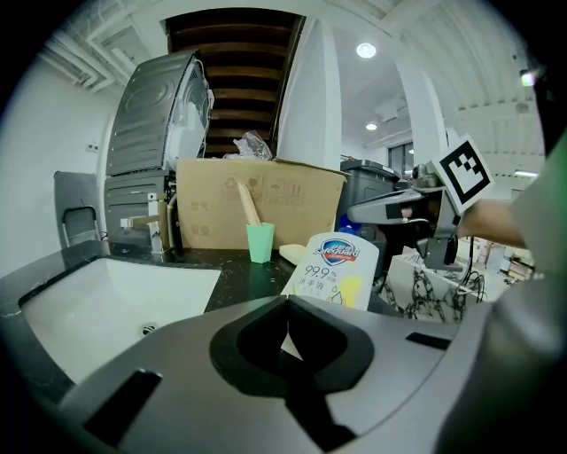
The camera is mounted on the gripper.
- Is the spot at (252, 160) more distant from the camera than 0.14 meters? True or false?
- True.
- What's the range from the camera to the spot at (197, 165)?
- Around 0.308 meters.
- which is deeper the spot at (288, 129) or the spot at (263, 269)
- The spot at (288, 129).
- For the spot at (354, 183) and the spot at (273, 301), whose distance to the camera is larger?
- The spot at (354, 183).
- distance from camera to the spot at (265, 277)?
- Around 0.264 meters.
